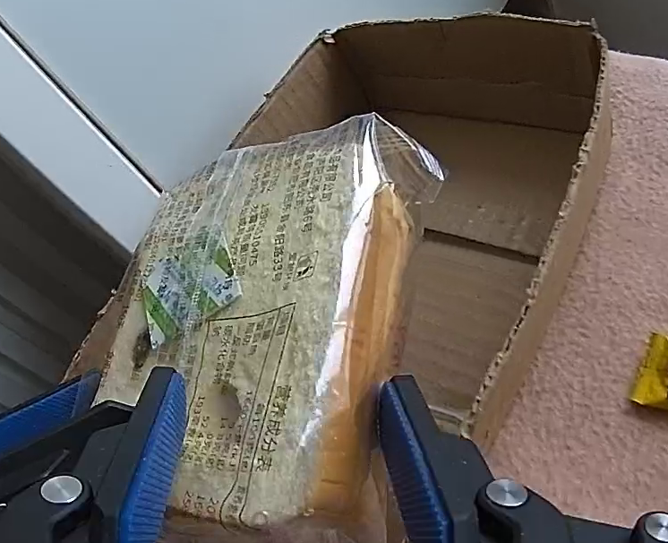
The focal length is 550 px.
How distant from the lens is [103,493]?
0.074 meters

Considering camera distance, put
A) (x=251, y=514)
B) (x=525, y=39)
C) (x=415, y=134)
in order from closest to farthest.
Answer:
(x=251, y=514) → (x=525, y=39) → (x=415, y=134)

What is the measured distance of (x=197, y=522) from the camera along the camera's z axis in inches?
4.02

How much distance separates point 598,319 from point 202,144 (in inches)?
9.33

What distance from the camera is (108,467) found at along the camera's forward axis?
0.081 meters

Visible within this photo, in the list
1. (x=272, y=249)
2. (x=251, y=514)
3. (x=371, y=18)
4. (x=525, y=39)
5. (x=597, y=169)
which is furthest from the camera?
(x=371, y=18)

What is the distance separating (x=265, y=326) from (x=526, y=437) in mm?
130

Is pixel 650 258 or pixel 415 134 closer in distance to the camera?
pixel 650 258

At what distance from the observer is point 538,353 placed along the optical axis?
21.0cm

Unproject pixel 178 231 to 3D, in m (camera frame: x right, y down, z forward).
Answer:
(-0.043, -0.011, 0.148)

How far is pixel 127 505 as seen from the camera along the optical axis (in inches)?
2.83

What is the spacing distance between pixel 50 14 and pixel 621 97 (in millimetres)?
295

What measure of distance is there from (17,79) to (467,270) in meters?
0.229

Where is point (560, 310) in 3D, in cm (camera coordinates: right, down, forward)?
(9.4, 1.7, 21.5)

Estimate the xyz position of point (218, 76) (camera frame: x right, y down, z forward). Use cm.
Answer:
(-6.8, -11.7, 31.3)

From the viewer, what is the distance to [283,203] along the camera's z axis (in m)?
0.131

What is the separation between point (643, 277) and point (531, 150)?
91 millimetres

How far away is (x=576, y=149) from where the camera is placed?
9.82 inches

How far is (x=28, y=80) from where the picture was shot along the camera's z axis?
224mm

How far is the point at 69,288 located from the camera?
1.331 feet

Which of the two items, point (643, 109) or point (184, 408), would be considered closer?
point (184, 408)

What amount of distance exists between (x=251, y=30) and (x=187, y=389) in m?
0.270

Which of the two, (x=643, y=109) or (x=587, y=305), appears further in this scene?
(x=643, y=109)
